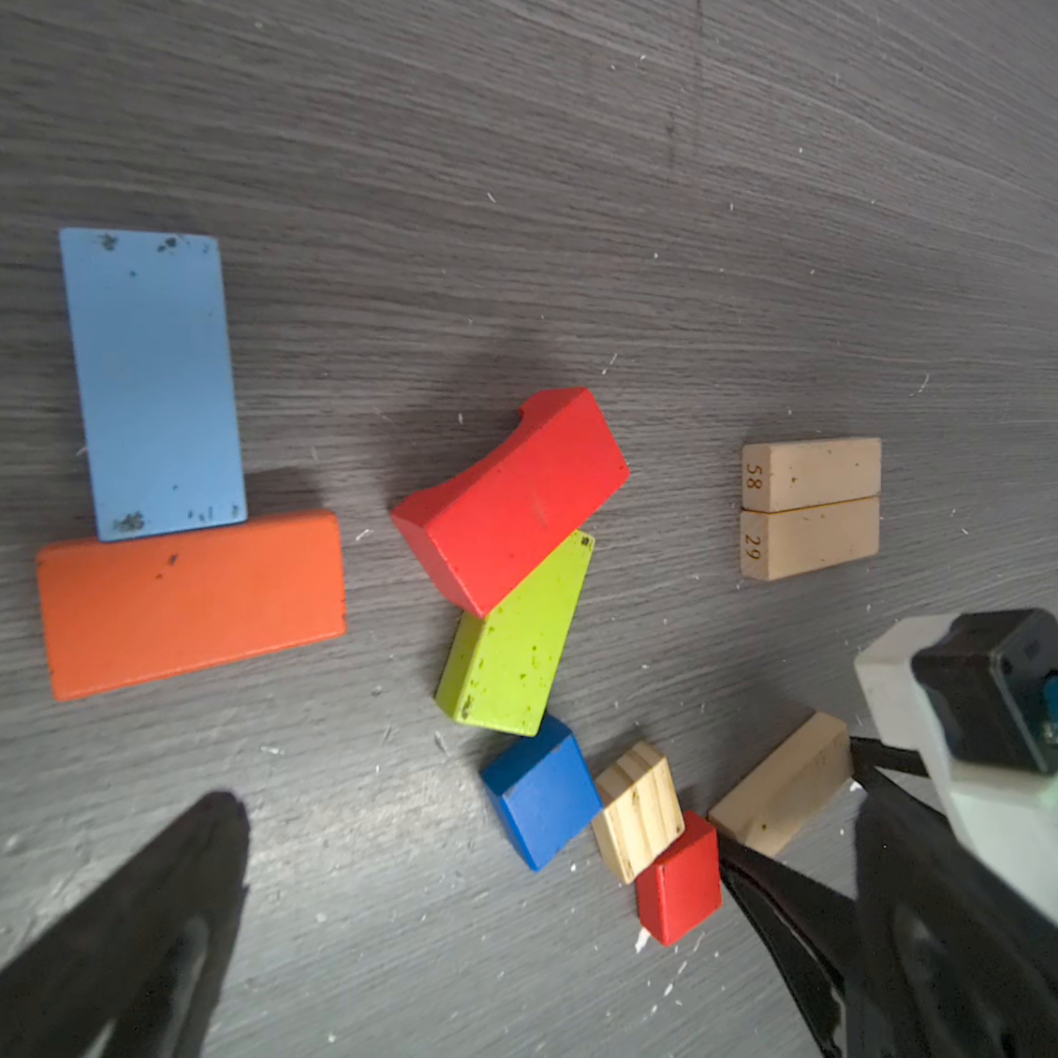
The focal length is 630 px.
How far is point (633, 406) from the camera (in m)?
0.22
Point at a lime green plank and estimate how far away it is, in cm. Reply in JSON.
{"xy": [492, 693], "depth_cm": 18.2}
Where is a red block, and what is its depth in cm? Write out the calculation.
Position in the image: (479, 525)
Edge pixels: (487, 457), (558, 545)
Apparent size = sqrt((558 - 487)^2 + (545 - 457)^2) = 113 px
Real size ≈ 3.1 cm
Distance from the camera = focal length * real size / apparent size = 630 * 3.1 / 113 = 17.3 cm
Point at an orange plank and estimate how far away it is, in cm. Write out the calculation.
Position in the image: (180, 603)
Edge pixels: (184, 532), (202, 668)
Apparent size = sqrt((202 - 184)^2 + (668 - 532)^2) = 137 px
Real size ≈ 2.9 cm
Distance from the camera = focal length * real size / apparent size = 630 * 2.9 / 137 = 13.3 cm
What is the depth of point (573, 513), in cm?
17.7
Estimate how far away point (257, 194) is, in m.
0.16
